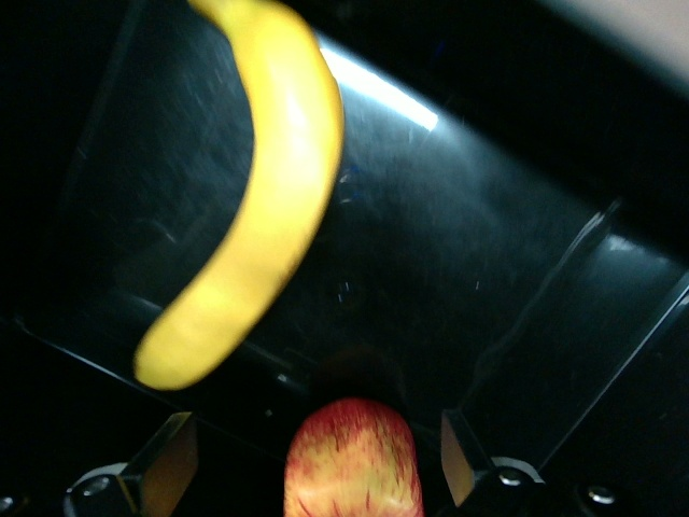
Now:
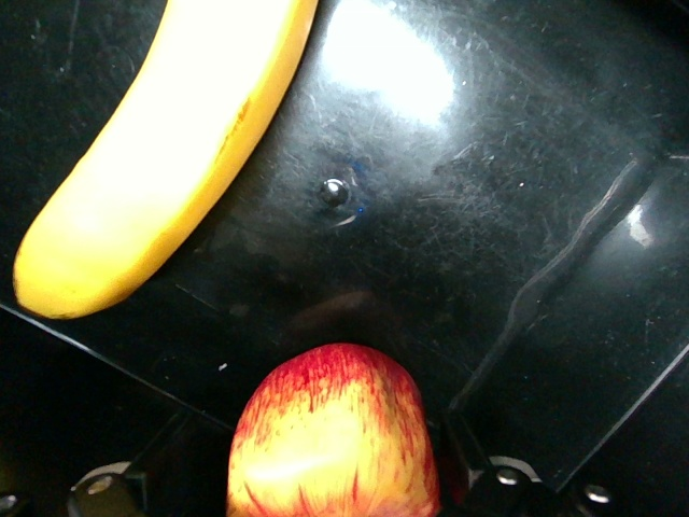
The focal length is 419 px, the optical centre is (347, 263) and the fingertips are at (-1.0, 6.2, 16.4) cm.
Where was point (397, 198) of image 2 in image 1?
[389, 296]
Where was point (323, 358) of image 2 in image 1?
[343, 410]
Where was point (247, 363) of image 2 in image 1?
[286, 409]
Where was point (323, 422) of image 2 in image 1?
[346, 459]
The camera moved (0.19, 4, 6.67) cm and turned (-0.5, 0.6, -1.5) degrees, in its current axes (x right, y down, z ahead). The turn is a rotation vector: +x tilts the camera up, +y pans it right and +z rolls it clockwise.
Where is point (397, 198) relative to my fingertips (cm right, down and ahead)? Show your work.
Same point in image 1: (389, 296)
Lens distortion: small
Corrected for the turn = (389, 296) rotated by (0.5, -0.6, 1.5) degrees = (384, 293)
Parallax in y = 293 - 198 = 95 px
Pixels from centre = 293 - 263 = 30 px
Depth = (focal length · move down - pixels from centre · move ahead) / parallax = (419 · 4 - 30 · 6.67) / 95 = (1676 - 200.1) / 95 = 1475.9 / 95 = 15.5 cm
Right of the camera = (x - centre x) · depth / focal length = (397 - 347) · 15.5 / 419 = 1.8 cm
Down from the camera = (y - centre y) · depth / focal length = (198 - 263) · 15.5 / 419 = -2.4 cm
From the fingertips = (right, down, depth) - fingertips = (1.8, -2.4, 15.5) - (-1.0, 6.2, 16.4) = (2.8, -8.6, -0.9) cm
Between the fingers? no
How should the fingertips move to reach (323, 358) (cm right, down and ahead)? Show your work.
Same point in image 1: (343, 410)
Lens distortion: small
Corrected for the turn = (343, 410) rotated by (0.5, -0.6, 1.5) degrees = (335, 406)
Parallax in y = 406 - 358 = 48 px
Pixels from centre = 406 - 263 = 143 px
Depth = (focal length · move down - pixels from centre · move ahead) / parallax = (419 · 4 - 143 · 6.67) / 48 = (1676 - 953.81) / 48 = 722.19 / 48 = 15.0 cm
Right of the camera = (x - centre x) · depth / focal length = (323 - 347) · 15.0 / 419 = -0.9 cm
Down from the camera = (y - centre y) · depth / focal length = (358 - 263) · 15.0 / 419 = 3.4 cm
From the fingertips = (right, down, depth) - fingertips = (-0.9, 3.4, 15.0) - (-1.0, 6.2, 16.4) = (0.1, -2.8, -1.4) cm
Between the fingers? no
